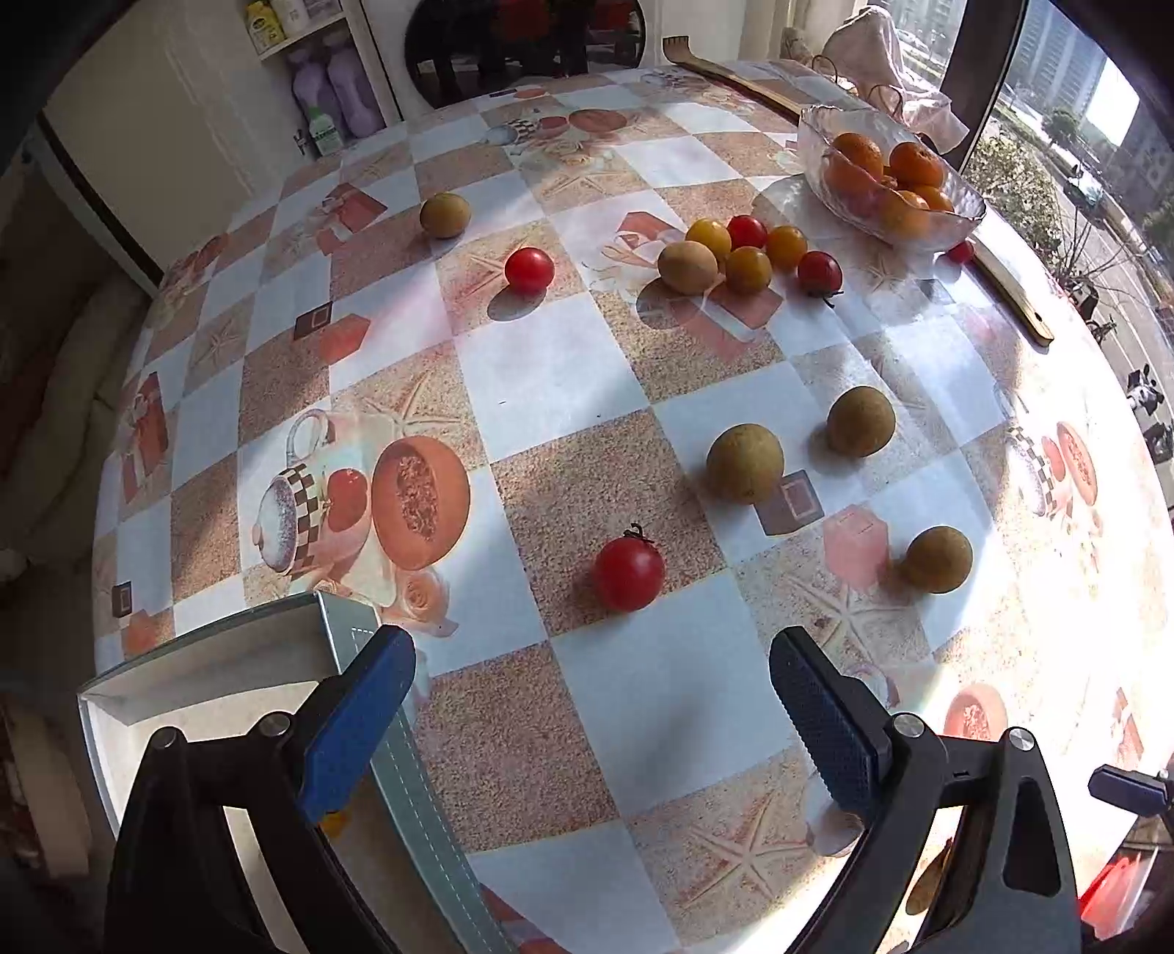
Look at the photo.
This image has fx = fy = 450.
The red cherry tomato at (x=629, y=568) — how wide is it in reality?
About 22 mm

